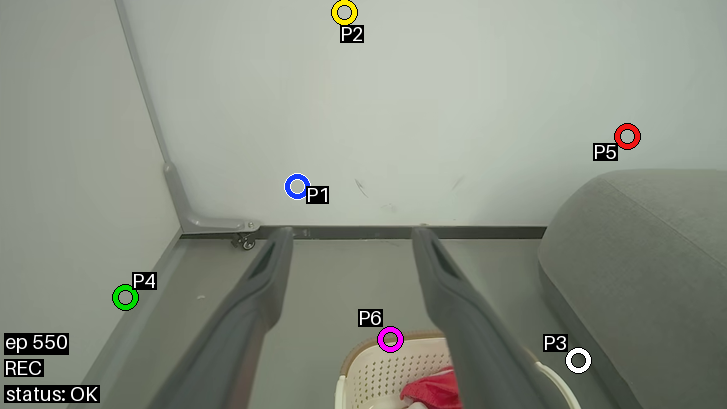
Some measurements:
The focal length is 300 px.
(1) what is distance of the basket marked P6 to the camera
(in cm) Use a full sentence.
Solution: The distance from the camera to the basket marked P6 is 46.4 centimetres.
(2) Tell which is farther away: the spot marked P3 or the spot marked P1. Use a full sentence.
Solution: Between the spot marked P3 and the spot marked P1, the more distant from the lens is the spot marked P1.
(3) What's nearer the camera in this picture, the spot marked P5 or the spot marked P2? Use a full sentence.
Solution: Weighing the spot marked P5 against the spot marked P2 for camera distance, the nearer is the spot marked P2.
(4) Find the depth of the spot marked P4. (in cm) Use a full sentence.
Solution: Seen from the camera, the spot marked P4 lies at a depth of 58.8 centimetres.
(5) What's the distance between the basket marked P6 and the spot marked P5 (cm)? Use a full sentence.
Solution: The distance of the basket marked P6 from the spot marked P5 is about 85.1 centimetres.
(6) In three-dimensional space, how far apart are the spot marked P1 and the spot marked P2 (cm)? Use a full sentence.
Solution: The estimated distance from the spot marked P2 to the spot marked P1 is 43.8 centimetres.
